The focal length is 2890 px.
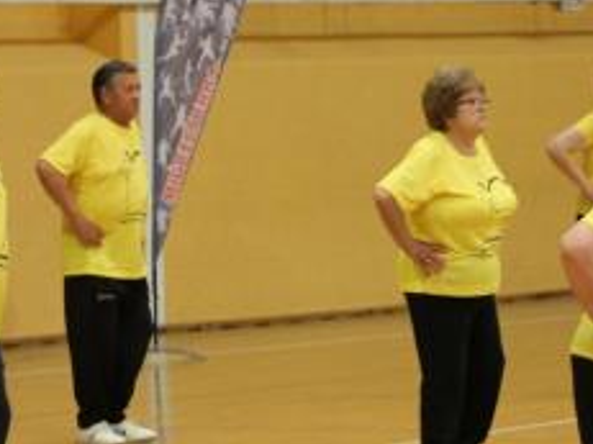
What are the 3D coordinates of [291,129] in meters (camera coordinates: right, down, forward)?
(-0.04, -0.75, 23.39)

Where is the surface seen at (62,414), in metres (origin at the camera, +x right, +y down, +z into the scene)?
(-1.34, 1.10, 16.57)

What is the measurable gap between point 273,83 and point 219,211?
3.78 feet

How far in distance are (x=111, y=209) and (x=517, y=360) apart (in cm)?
489

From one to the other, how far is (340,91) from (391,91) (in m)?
0.58

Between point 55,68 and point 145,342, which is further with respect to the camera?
point 55,68

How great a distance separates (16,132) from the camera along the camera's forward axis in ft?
70.2

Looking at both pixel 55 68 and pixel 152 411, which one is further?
pixel 55 68

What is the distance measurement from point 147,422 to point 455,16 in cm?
966

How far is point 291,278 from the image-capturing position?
2348 centimetres

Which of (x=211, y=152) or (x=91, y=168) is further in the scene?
(x=211, y=152)

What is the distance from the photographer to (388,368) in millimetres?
18784

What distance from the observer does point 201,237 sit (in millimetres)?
22772

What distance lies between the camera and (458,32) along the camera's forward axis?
24.9 meters

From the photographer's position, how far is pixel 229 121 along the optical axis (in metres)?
22.9

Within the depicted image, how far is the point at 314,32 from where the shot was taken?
78.4 ft

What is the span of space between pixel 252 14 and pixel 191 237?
6.65 ft

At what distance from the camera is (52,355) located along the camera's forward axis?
68.4ft

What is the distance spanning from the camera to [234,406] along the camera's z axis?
16573mm

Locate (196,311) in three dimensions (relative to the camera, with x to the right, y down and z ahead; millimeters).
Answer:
(-788, 708, 22773)

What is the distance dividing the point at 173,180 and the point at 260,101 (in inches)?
153
